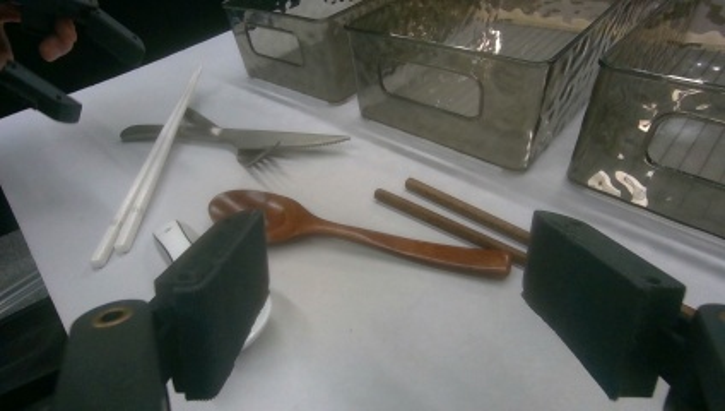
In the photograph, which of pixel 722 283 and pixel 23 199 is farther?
pixel 23 199

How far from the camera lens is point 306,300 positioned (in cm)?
19.8

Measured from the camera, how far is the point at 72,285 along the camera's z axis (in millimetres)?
228

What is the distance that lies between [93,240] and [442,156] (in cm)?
25.2

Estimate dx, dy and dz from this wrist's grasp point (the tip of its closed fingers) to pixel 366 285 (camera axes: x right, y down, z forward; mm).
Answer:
(-6, 36, 88)

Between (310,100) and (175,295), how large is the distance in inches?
12.64

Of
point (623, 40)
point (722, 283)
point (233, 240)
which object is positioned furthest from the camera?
point (623, 40)

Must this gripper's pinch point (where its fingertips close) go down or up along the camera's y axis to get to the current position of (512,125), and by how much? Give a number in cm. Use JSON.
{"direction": "up", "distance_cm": 5.5}

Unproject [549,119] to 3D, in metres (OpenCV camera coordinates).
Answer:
(0.119, -0.055, 0.234)

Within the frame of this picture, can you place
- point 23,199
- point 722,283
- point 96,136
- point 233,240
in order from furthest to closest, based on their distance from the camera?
point 96,136 → point 23,199 → point 722,283 → point 233,240

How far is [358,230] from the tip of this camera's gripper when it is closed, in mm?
104

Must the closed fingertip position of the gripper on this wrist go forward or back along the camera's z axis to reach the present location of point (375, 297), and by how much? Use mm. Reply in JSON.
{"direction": "forward", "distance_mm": 82}

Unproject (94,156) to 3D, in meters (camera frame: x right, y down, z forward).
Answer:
(-0.244, -0.044, 0.336)

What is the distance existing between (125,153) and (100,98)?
15.3cm

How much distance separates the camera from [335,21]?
0.984ft

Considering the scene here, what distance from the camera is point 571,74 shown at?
0.751ft

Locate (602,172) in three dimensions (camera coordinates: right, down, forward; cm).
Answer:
(13.9, -1.9, 21.4)

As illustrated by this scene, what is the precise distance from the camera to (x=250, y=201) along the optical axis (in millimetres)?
238

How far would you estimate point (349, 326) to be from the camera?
0.185 metres

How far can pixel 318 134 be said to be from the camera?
293 mm

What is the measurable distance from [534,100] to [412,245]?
0.356 feet

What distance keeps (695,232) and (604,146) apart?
6.4 centimetres

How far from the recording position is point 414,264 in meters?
0.206

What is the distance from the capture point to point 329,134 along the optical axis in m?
0.314

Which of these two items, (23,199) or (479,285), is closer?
(479,285)

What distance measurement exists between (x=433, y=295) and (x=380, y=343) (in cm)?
3.7

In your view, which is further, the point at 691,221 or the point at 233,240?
the point at 691,221
